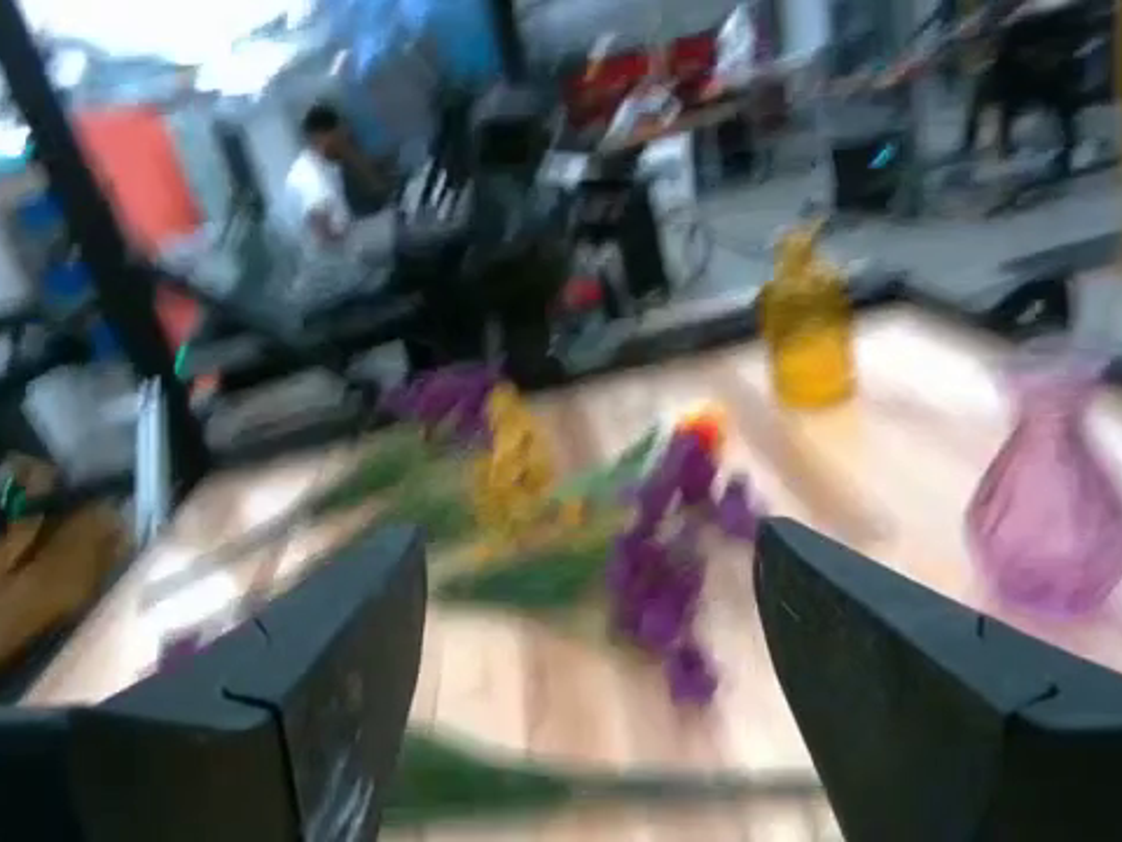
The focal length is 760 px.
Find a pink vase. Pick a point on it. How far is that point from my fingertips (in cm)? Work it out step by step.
Where the fingertips would meet: pixel (594, 552), depth ≈ 10.9 cm
Pink vase: pixel (1050, 522), depth ≈ 30.7 cm
Ahead = object depth − fingertip depth = 30.7 − 10.9 = 19.8 cm
Right of the fingertips ≈ 20.6 cm
Down from the fingertips ≈ 2.2 cm
Straight-line distance = √(ahead² + right² + down²) = √(19.8² + 20.6² + 2.2²) = 28.7 cm
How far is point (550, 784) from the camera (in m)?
0.304
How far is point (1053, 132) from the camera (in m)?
4.037
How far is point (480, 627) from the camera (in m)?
0.418
